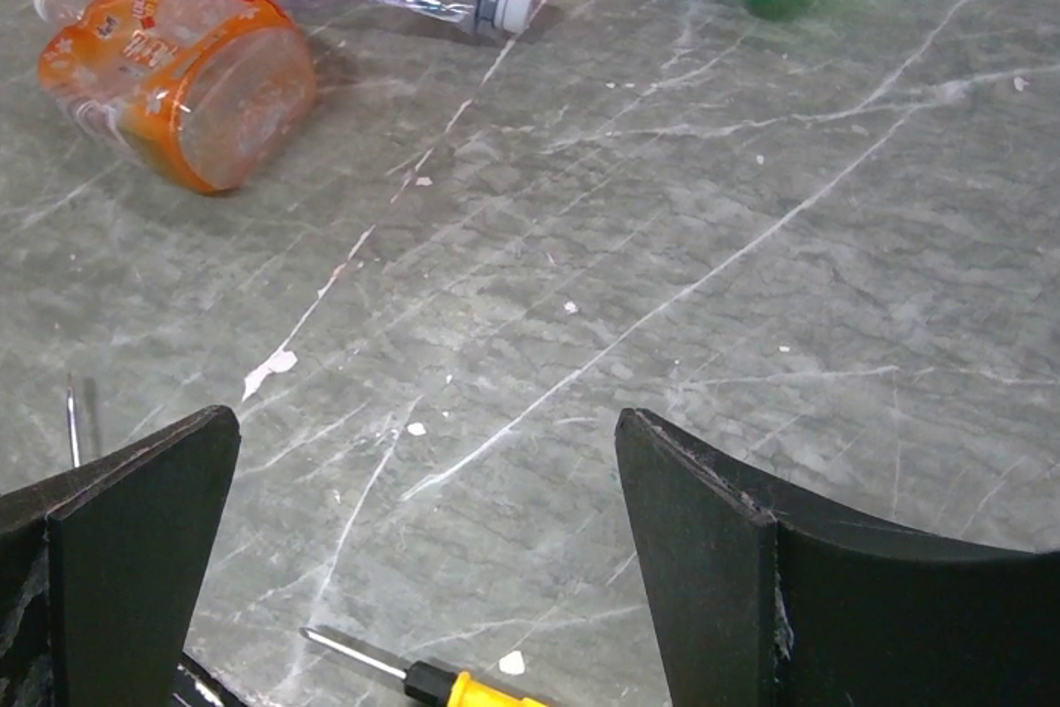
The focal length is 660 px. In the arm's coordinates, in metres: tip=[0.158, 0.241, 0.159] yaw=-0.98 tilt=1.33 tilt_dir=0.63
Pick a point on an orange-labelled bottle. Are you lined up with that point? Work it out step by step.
Orange-labelled bottle: at (173, 62)
Going straight down, the gripper lands at: (500, 535)
Gap right in the picture ≈ -0.153 m
Gap up in the picture ≈ 0.229 m
Picture right, in the arm's axes = (cos(yaw), sin(yaw)) = (cos(-0.98), sin(-0.98)) = (0.557, -0.830)
Picture up, in the arm's axes = (-sin(yaw), cos(yaw)) = (0.830, 0.557)
Move = gap right * picture right + gap up * picture up = -0.153 * (0.557, -0.830) + 0.229 * (0.830, 0.557) = (0.105, 0.255) m
Goal = tip + move = (0.158, 0.241) + (0.105, 0.255) = (0.263, 0.496) m
Distance to move = sqrt(0.105^2 + 0.255^2) = 0.276 m
Lined up (within 0.02 m)? 0.276 >= 0.02, so no
